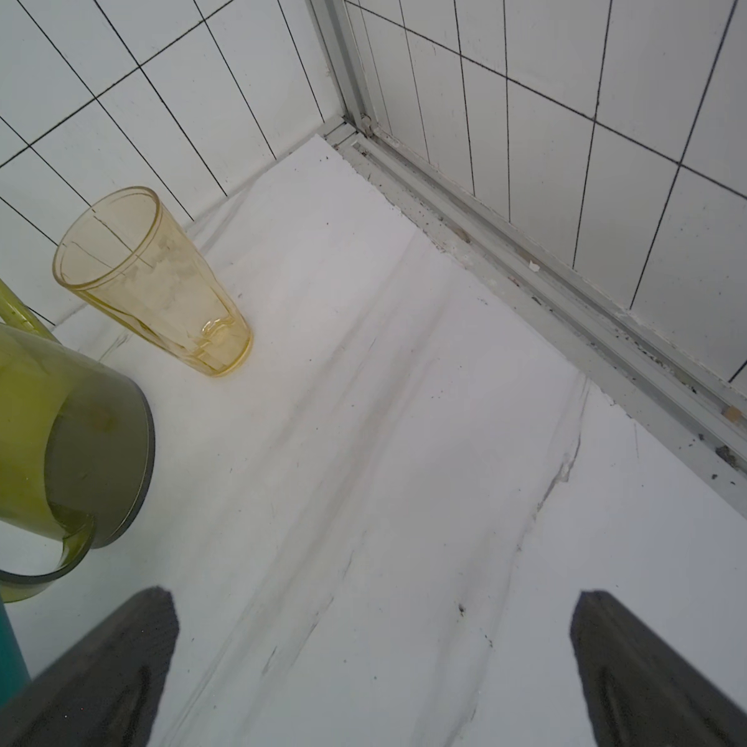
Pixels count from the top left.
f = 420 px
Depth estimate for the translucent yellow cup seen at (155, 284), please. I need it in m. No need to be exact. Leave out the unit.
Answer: 0.28
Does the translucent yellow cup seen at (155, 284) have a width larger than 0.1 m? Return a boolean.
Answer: False
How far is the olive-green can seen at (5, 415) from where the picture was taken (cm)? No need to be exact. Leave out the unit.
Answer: 27
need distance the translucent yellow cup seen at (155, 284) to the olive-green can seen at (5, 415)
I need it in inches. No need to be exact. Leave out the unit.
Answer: 5
